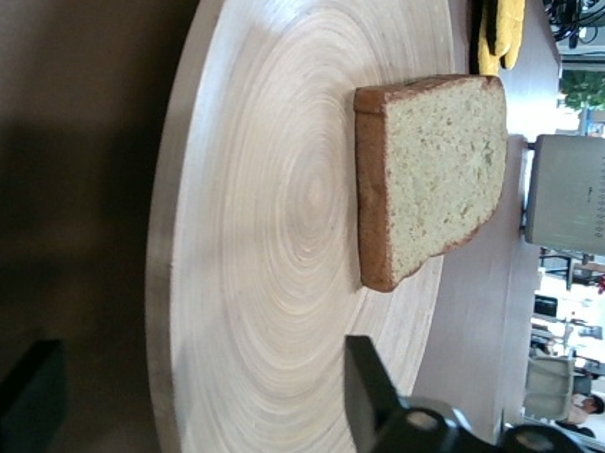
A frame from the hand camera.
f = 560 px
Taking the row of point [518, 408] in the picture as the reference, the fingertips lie above it.
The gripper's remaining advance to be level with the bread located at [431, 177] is 0.159 m.
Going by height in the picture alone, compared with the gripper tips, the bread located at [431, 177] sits higher.
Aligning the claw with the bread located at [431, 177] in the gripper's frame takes 0.120 m to the right and 0.030 m up.
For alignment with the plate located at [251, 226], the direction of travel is right.
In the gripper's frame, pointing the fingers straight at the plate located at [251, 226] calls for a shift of 0.014 m to the right and 0.026 m up.
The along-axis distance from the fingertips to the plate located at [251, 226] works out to 0.054 m.
